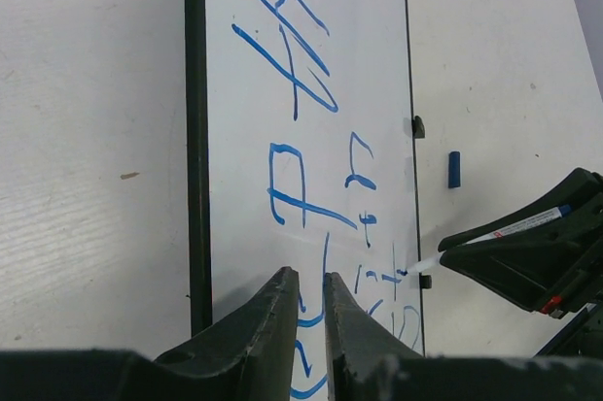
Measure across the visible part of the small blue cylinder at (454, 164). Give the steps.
Actual size ≈ 4.1 cm
Edge pixels: (454, 150), (454, 187)
Apparent size = 187 − 150 = 37 px
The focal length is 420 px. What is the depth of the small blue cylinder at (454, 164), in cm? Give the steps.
Depth = focal length × actual size ÷ apparent size = 420 × 4.1 ÷ 37 = 46.5 cm
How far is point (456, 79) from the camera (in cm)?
48.6
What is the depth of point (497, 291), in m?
0.327
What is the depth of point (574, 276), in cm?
30.3
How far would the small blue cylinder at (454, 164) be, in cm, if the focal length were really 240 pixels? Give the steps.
Depth = focal length × actual size ÷ apparent size = 240 × 4.1 ÷ 37 = 26.6 cm
